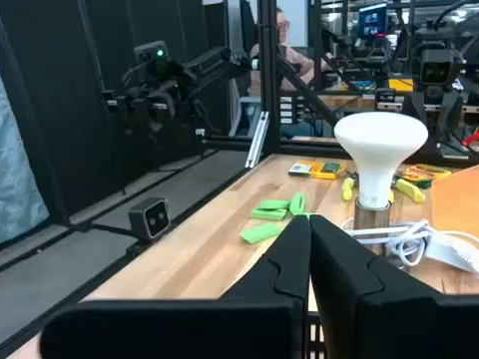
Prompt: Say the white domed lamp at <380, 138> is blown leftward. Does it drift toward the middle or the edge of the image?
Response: the middle

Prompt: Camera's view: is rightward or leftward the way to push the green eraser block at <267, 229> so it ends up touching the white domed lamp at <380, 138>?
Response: rightward

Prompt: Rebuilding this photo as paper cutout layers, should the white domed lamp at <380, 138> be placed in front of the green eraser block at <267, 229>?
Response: yes

